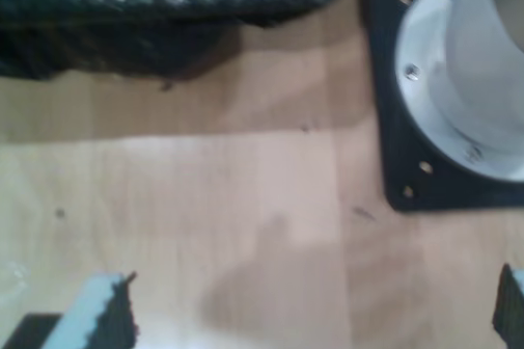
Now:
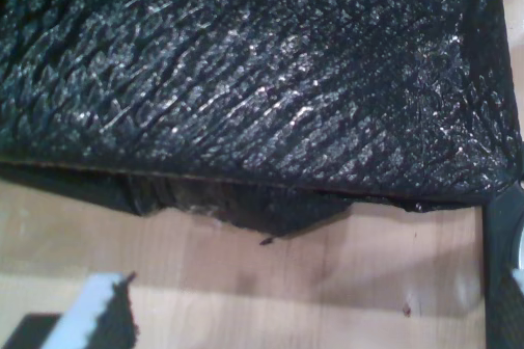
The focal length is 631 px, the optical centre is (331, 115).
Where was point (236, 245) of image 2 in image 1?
[138, 95]
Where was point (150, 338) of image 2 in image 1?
[74, 185]
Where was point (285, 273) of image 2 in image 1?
[188, 112]
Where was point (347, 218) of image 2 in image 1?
[238, 56]
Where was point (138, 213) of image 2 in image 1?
[37, 78]
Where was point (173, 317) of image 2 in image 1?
[91, 164]
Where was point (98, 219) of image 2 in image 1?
[5, 91]
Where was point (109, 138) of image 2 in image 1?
out of view
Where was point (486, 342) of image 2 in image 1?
[378, 142]
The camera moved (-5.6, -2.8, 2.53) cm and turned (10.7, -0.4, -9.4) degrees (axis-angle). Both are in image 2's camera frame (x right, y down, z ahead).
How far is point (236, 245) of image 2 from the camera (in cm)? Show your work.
Match in image 1: (138, 95)
Lens distortion: small
Corrected for the turn = (138, 95) rotated by (-10.7, 0.4, 9.4) degrees = (138, 182)
Disparity in x = 138 − 236 = -98 px
Pixels from centre = 138 − 331 = -193 px
Depth = (focal length × move right − pixels from centre × move ahead) ÷ disparity = (631 × (-5.6) − (-193) × 2.53) ÷ (-98) = (-3533.6 − (-488.29)) ÷ (-98) = -3045.31 ÷ (-98) = 31.1 cm
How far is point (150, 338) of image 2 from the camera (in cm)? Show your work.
Match in image 1: (74, 185)
Lens distortion: small
Corrected for the turn = (74, 185) rotated by (-10.7, 0.4, 9.4) degrees = (53, 263)
Disparity in x = 53 − 150 = -97 px
Pixels from centre = 53 − 331 = -278 px
Depth = (focal length × move right − pixels from centre × move ahead) ÷ disparity = (631 × (-5.6) − (-278) × 2.53) ÷ (-97) = (-3533.6 − (-703.34)) ÷ (-97) = -2830.26 ÷ (-97) = 29.2 cm
